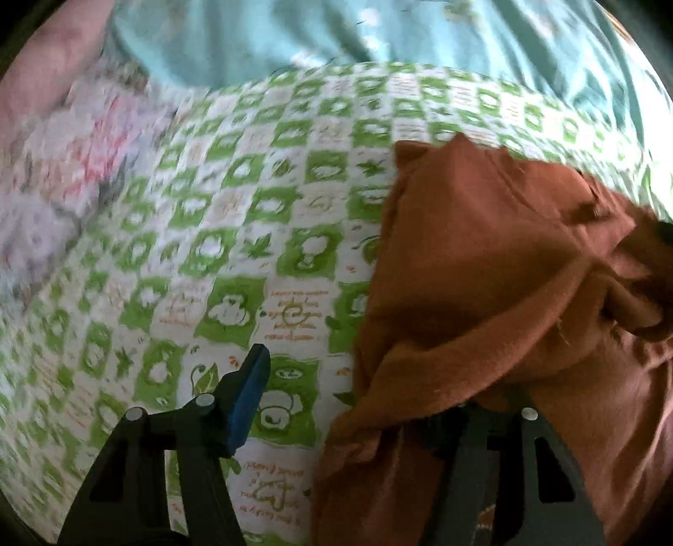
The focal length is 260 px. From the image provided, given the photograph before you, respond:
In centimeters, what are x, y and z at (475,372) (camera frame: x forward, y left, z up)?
(7.4, -4.9, -3.0)

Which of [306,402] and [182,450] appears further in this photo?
[306,402]

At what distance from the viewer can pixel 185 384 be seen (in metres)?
0.119

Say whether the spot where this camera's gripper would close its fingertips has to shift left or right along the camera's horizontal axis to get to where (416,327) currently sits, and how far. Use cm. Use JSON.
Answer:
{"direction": "right", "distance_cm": 3.8}

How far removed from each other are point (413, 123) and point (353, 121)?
0.062 meters

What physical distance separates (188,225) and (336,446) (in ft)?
0.644

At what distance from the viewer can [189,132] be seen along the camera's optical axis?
262 millimetres

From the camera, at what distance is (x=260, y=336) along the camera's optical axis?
0.440ft

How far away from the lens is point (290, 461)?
0.096 meters

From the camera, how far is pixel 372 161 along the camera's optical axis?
21.1cm

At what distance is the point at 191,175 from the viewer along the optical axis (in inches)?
9.09

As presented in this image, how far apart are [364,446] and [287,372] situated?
53mm

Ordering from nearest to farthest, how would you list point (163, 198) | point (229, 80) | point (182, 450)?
point (182, 450) < point (163, 198) < point (229, 80)

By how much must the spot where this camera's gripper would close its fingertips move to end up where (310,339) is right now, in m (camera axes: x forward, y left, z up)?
(0.001, 0.010, 0.006)

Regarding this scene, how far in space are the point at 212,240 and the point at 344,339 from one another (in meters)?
0.124

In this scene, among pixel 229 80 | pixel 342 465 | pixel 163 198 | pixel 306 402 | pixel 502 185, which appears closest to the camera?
pixel 342 465

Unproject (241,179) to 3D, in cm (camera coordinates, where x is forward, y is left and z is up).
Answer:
(21.5, 8.2, 9.4)

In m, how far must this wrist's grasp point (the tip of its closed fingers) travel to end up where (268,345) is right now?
0.033

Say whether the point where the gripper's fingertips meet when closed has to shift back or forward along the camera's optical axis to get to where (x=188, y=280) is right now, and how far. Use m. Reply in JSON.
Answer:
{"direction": "forward", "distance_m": 0.030}

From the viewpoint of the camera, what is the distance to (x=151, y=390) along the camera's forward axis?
117 mm

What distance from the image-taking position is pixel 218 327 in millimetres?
138

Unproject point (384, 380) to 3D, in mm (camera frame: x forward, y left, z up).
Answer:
(90, -19, -36)

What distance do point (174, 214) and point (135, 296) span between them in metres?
0.087

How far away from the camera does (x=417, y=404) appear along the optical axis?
0.248 ft

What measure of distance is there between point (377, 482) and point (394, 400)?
4.2 cm

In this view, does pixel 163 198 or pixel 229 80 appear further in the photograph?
pixel 229 80

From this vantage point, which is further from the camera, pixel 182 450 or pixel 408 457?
pixel 408 457
